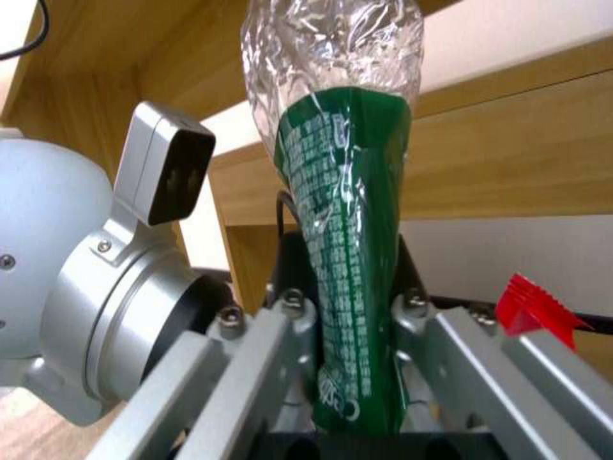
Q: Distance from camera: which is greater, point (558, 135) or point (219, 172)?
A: Point (219, 172).
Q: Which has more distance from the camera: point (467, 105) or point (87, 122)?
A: Point (87, 122).
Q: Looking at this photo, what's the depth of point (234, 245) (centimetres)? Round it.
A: 52 centimeters.
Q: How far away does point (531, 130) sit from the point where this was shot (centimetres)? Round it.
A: 24 centimeters.
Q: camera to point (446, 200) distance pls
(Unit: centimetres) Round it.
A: 30 centimeters.
